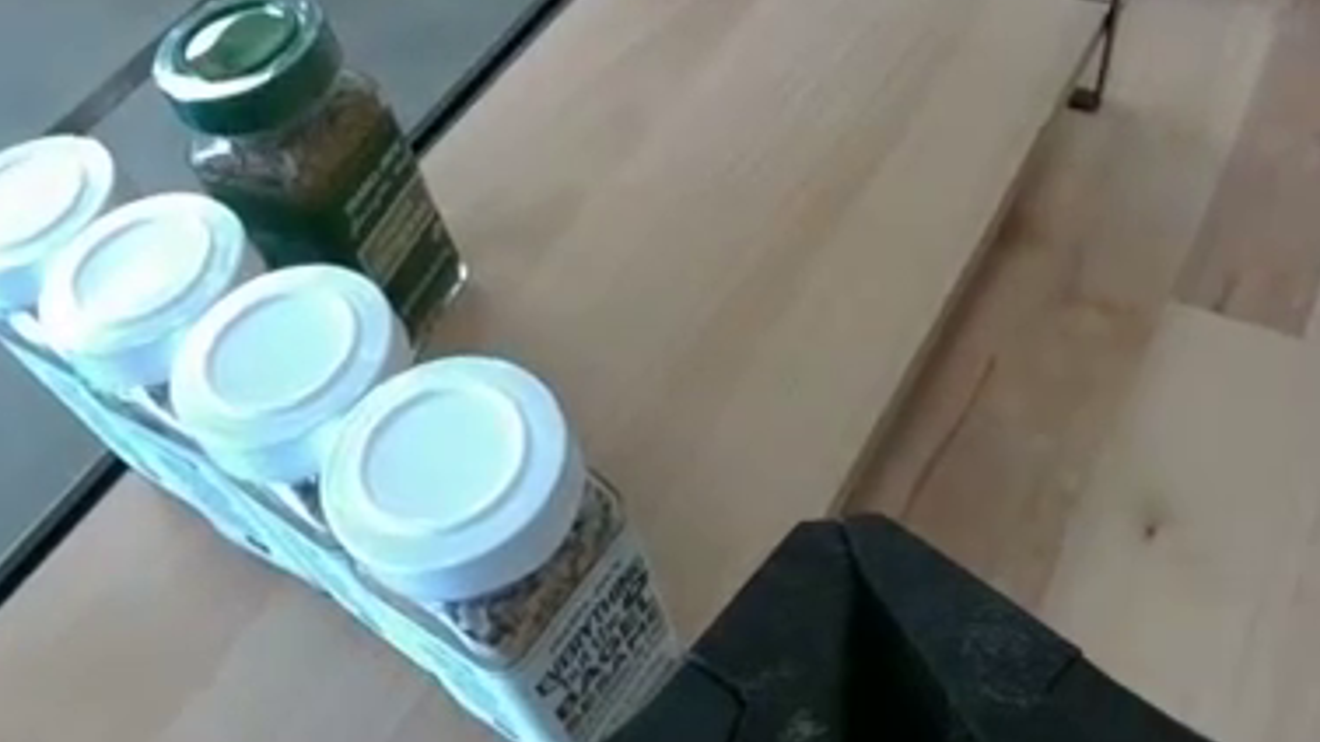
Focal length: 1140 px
which way should the green-lidded spice jar move sideways to be horizontally centered in the image? choose one please.
A) left
B) right
Answer: B) right
Please state how far the green lid near [246, 64] has to travel left/right, up/down and forward/back, in directions relative to the camera, to get to the green-lidded spice jar near [302, 155]. Report lengths in cm.
Answer: right: 0.9 cm, down: 2.0 cm, forward: 1.4 cm
Is the green lid narrow enough to be grasped by fingers that can open only to 6 cm?
A) No
B) Yes
Answer: B) Yes
